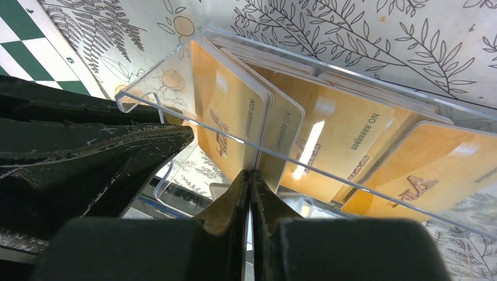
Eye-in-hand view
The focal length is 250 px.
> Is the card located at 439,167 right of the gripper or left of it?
right
